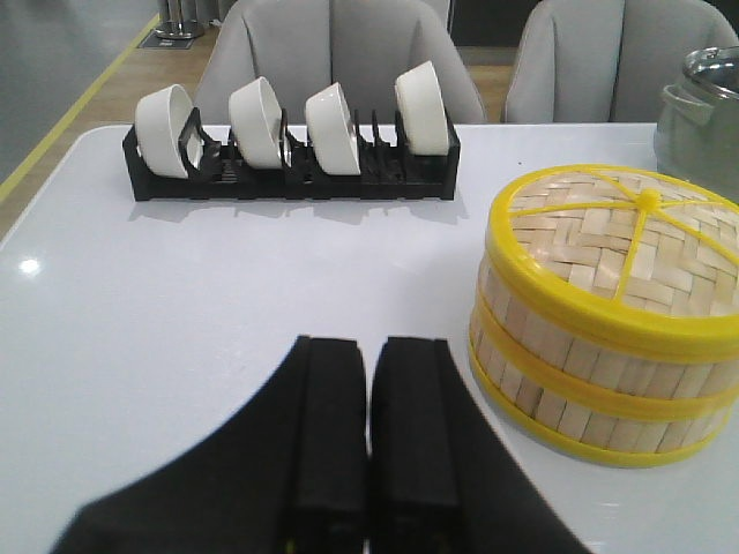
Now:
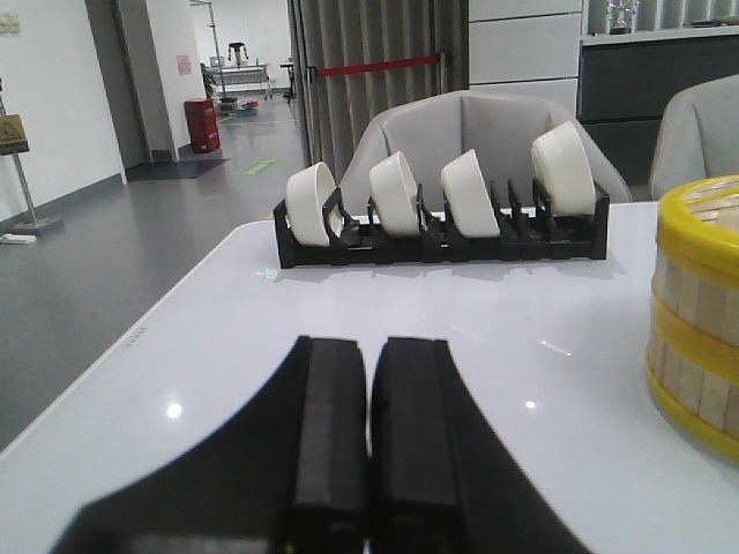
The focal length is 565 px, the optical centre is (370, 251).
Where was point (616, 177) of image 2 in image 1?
[474, 94]
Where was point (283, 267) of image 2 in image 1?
[138, 200]
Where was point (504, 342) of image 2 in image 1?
[356, 300]
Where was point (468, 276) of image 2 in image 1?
[329, 217]
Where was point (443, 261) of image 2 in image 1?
[306, 198]
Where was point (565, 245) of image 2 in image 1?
[419, 186]
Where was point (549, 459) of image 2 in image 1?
hidden
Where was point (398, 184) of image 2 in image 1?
[259, 118]
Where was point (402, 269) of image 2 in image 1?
[265, 205]
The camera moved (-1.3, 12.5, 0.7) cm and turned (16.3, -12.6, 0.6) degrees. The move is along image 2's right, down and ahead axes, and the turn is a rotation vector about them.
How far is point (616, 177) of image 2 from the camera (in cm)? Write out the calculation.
Same point in image 1: (474, 94)
Lens distortion: small
Corrected for the turn = (474, 94) rotated by (-16.3, 12.6, -0.6) degrees = (603, 253)
Shift in y = 253 − 177 = 76 px
Pixels from centre = 253 − 251 = 2 px
Depth = (focal length × move down − pixels from centre × move ahead) / shift = (565 × 12.5 − 2 × 0.7) / 76 = (7062.5 − 1.4) / 76 = 7061.1 / 76 = 92.9 cm
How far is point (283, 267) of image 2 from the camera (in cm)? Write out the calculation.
Same point in image 1: (138, 200)
Lens distortion: small
Corrected for the turn = (138, 200) rotated by (-16.3, 12.6, -0.6) degrees = (272, 363)
Shift in y = 363 − 267 = 96 px
Pixels from centre = 363 − 251 = 112 px
Depth = (focal length × move down − pixels from centre × move ahead) / shift = (565 × 12.5 − 112 × 0.7) / 96 = (7062.5 − 78.4) / 96 = 6984.1 / 96 = 72.8 cm
